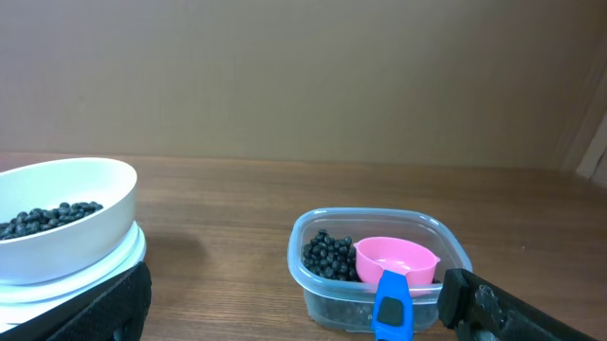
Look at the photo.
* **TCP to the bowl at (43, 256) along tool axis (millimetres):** 127
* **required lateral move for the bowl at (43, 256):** left
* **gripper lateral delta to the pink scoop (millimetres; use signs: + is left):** -97
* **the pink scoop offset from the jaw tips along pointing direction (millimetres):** 183
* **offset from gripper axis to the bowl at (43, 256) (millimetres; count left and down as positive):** (215, 99)
